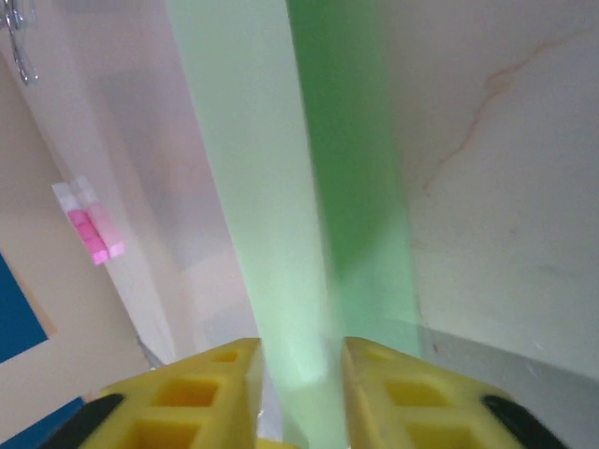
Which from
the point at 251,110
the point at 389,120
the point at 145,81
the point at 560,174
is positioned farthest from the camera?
the point at 145,81

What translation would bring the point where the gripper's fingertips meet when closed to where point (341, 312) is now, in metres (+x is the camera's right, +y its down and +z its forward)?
(0.015, -0.001, 0.044)

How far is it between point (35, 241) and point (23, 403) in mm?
272

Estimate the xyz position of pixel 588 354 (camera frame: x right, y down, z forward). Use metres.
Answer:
(0.061, 0.027, 0.076)

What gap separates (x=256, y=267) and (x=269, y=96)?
0.284 feet

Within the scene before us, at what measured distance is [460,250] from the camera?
0.294 ft

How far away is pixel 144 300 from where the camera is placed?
480 mm

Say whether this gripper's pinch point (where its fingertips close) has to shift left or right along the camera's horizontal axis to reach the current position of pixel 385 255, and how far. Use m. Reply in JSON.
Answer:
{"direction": "right", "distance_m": 0.025}

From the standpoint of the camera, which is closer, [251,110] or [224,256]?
[251,110]

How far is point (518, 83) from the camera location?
66 mm

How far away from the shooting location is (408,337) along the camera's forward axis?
0.12 m

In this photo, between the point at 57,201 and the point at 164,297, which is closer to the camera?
the point at 164,297

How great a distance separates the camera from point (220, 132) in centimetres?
15.4

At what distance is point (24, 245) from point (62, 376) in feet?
0.79

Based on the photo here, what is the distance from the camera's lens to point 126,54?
7.78 inches

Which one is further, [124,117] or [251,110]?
[124,117]

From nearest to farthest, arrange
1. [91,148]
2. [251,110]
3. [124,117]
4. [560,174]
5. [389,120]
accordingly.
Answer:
[560,174], [389,120], [251,110], [124,117], [91,148]

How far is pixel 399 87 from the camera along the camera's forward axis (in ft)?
0.28

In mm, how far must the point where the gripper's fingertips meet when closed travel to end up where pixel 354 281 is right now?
39

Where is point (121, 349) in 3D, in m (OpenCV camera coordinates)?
(-0.341, 0.241, 0.705)

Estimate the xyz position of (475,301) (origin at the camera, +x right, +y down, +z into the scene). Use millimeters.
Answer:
(45, 19, 92)

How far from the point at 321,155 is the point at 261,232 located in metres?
0.06

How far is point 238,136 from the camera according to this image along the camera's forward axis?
14.4cm

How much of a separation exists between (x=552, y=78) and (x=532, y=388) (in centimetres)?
7.2

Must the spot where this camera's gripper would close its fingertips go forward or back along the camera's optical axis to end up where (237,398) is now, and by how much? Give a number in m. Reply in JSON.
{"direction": "back", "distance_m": 0.030}

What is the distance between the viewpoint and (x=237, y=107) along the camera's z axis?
0.448 feet
